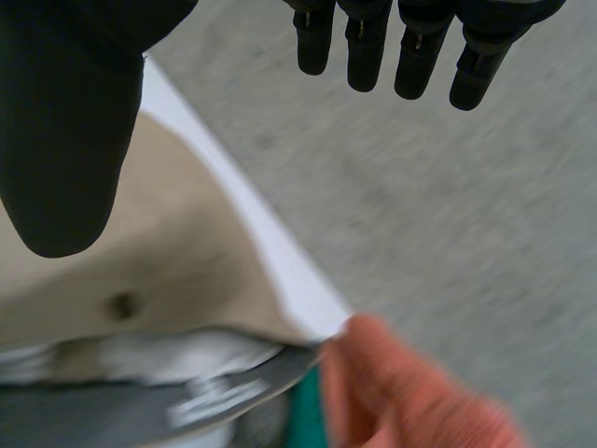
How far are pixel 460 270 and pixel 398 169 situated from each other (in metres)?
0.191

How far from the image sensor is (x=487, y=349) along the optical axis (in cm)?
60.8

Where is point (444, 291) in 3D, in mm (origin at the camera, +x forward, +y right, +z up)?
(603, 245, -116)

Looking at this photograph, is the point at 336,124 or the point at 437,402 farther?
the point at 336,124

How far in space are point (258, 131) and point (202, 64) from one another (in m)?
0.145

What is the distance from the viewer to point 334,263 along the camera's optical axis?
640 mm

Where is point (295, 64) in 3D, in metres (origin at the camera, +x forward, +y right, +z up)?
(0.573, 0.000, 0.244)

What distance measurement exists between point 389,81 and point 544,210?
0.297 metres

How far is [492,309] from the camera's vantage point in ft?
1.934

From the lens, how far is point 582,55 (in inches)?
18.89

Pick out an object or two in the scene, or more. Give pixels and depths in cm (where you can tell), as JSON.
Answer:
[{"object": "orange cloth", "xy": [410, 393], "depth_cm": 21.0}, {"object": "shorts", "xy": [159, 253]}]

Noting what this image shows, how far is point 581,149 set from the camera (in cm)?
50.5

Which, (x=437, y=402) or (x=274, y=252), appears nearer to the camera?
(x=437, y=402)

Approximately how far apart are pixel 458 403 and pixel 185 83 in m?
0.612

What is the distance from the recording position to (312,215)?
628 mm

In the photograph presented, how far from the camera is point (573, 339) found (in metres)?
0.569

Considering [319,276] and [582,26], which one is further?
[319,276]

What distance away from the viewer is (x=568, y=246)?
0.539m
